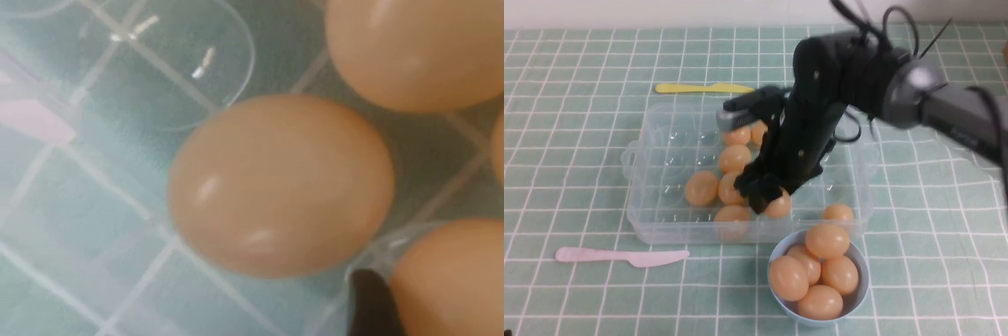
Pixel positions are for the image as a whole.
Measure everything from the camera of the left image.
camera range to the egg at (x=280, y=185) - 10.7 centimetres
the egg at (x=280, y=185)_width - 5.0 centimetres
